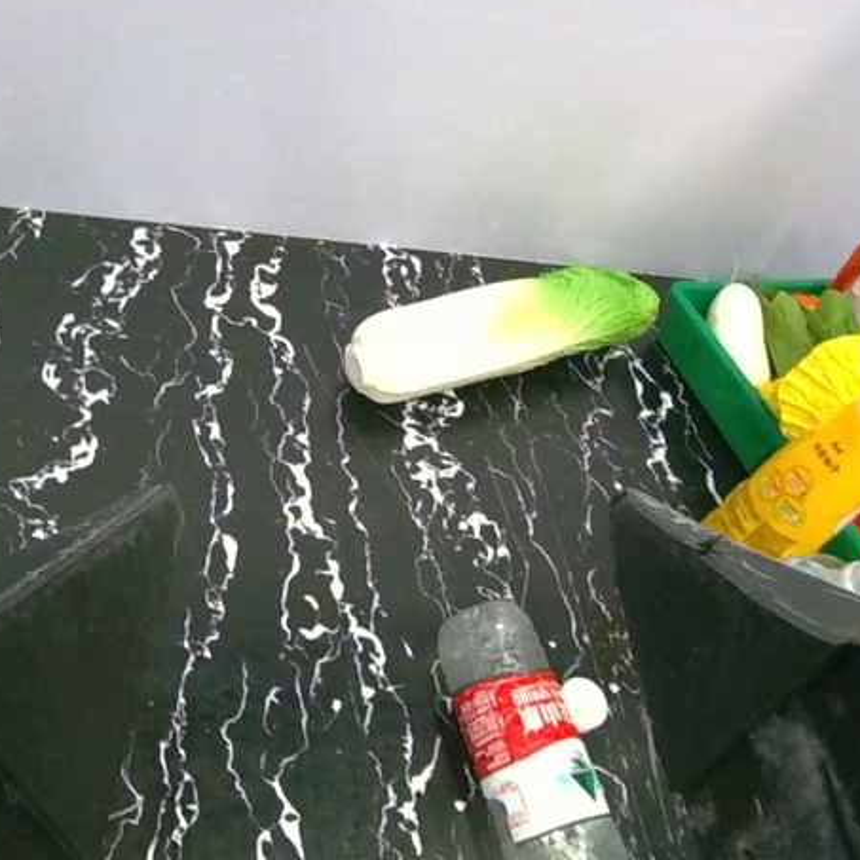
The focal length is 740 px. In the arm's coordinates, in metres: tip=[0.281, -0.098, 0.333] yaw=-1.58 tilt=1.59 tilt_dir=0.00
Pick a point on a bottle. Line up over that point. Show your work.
Bottle: pixel (534, 766)
Going straight down, the gripper lands at: (248, 843)
Error right in the picture: about 0.139 m
Error up in the picture: about 0.032 m
Picture right, in the arm's axes = (cos(yaw), sin(yaw)) = (cos(-1.58), sin(-1.58)) = (-0.009, -1.000)
Picture up, in the arm's axes = (-sin(yaw), cos(yaw)) = (1.000, -0.009)
Move = error right * picture right + error up * picture up = 0.139 * (-0.009, -1.000) + 0.032 * (1.000, -0.009) = (0.031, -0.139) m
Goal = tip + move = (0.281, -0.098) + (0.031, -0.139) = (0.312, -0.237) m
Length of the move = sqrt(0.031^2 + (-0.139)^2) = 0.142 m
Lined up already (within 0.02 m)? 0.142 >= 0.02, so no
